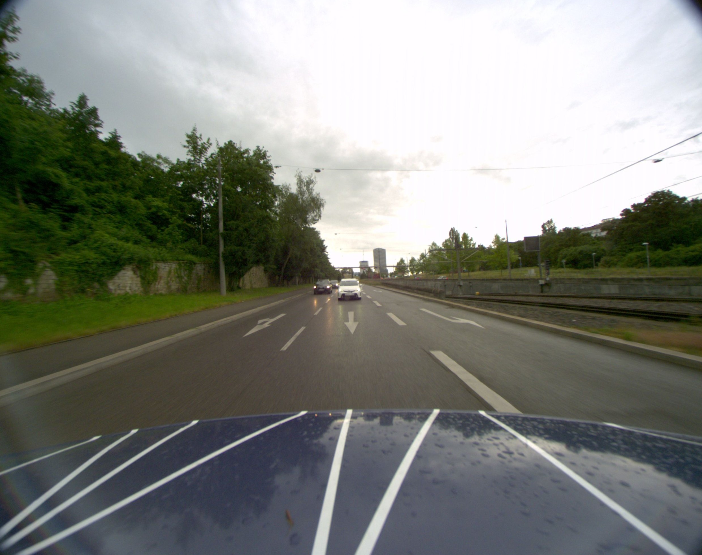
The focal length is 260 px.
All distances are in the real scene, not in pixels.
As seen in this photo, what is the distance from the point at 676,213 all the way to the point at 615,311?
177ft

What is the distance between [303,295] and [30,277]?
18.7m

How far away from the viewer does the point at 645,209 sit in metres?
43.8

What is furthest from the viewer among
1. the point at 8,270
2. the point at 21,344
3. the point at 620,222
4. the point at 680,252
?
the point at 620,222

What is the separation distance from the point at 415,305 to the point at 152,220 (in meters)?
22.1

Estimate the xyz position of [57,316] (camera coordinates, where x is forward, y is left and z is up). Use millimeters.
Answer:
(8973, 10329, -1372)

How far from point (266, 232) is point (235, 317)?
754 inches

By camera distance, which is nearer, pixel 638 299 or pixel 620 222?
pixel 638 299

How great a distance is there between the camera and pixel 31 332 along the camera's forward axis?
7.05m

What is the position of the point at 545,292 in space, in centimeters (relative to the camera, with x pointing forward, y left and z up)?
(2870, -2157, -165)

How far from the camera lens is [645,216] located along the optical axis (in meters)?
42.4

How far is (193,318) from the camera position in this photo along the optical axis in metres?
11.1

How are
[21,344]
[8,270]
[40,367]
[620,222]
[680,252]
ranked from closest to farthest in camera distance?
[40,367] < [21,344] < [8,270] < [680,252] < [620,222]

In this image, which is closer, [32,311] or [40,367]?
[40,367]

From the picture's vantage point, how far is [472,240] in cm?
7481

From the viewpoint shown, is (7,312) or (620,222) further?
(620,222)

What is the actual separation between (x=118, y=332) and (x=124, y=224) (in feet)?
43.4

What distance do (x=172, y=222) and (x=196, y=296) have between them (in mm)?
5923

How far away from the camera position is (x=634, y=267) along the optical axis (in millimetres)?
37722

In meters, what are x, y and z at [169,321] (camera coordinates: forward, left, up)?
(10.23, 7.26, -1.75)

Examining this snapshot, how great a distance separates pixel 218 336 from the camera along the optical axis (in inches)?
316

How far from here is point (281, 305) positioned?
17.2 meters

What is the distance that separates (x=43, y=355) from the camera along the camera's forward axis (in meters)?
5.77
